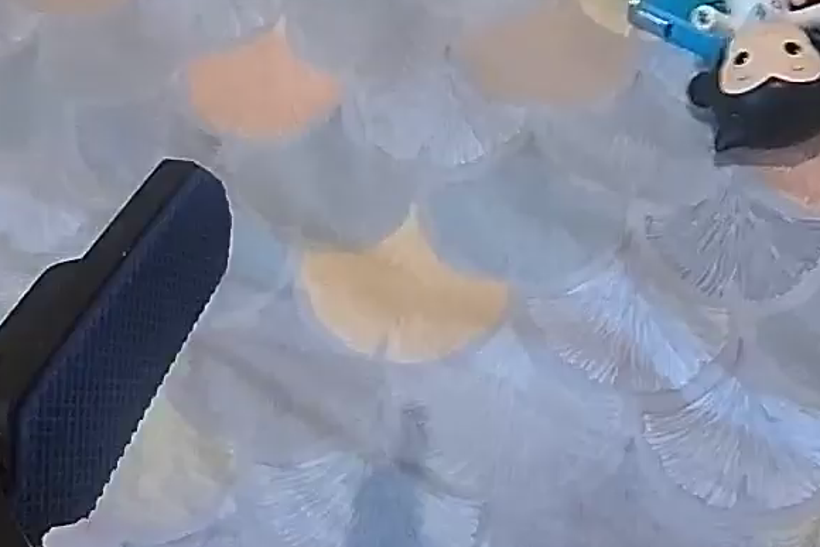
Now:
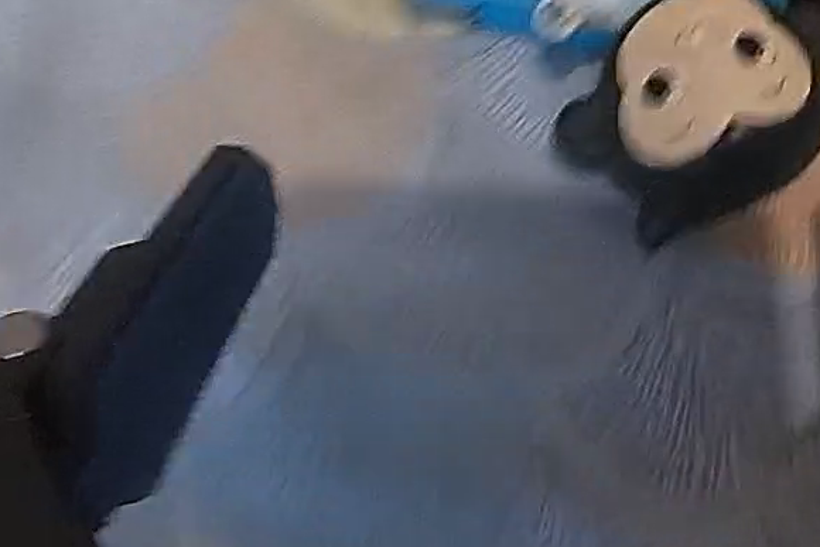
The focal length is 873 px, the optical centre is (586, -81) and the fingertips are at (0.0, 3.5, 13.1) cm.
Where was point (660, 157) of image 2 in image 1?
[731, 89]
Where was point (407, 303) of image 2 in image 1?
[585, 149]
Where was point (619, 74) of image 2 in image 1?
[725, 55]
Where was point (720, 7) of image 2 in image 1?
[785, 29]
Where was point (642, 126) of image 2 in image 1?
[727, 75]
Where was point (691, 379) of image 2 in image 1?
[721, 236]
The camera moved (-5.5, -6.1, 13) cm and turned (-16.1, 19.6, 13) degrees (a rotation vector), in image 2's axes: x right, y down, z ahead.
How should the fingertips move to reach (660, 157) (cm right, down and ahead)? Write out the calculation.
Match in image 1: (731, 89)
Lens distortion: small
Without the rotation = (731, 89) rotated by (16.1, -19.6, -13) degrees = (436, -161)
Disparity in y = -161 − 157 = -318 px
Pixels from centre = -161 − (-81) = -80 px
Depth = (focal length × move down − pixels from centre × move ahead) / disparity = (873 × (-6.1) − (-80) × 13) / (-318) = (-5325.3 − (-1040)) / (-318) = -4285.3 / (-318) = 13.5 cm
Right of the camera = (x − centre x) × depth / focal length = (660 − 586) × 13.5 / 873 = 1.1 cm
Down from the camera = (y − centre y) × depth / focal length = (157 − (-81)) × 13.5 / 873 = 3.7 cm
Offset = (right, down, depth) − fingertips = (1.1, 3.7, 13.5) − (0.0, 3.5, 13.1) = (1.1, 0.2, 0.4) cm
Would the fingertips close on that exact spot? yes
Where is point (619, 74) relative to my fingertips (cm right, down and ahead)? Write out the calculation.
Match in image 1: (725, 55)
Lens distortion: small
Without the rotation = (725, 55) rotated by (16.1, -19.6, -13) degrees = (423, -193)
Disparity in y = -193 − 74 = -267 px
Pixels from centre = -193 − (-81) = -112 px
Depth = (focal length × move down − pixels from centre × move ahead) / disparity = (873 × (-6.1) − (-112) × 13) / (-267) = (-5325.3 − (-1456)) / (-267) = -3869.3 / (-267) = 14.5 cm
Right of the camera = (x − centre x) × depth / focal length = (619 − 586) × 14.5 / 873 = 0.5 cm
Down from the camera = (y − centre y) × depth / focal length = (74 − (-81)) × 14.5 / 873 = 2.6 cm
Offset = (right, down, depth) − fingertips = (0.5, 2.6, 14.5) − (0.0, 3.5, 13.1) = (0.5, -0.9, 1.4) cm
Would the fingertips close on that exact spot? no
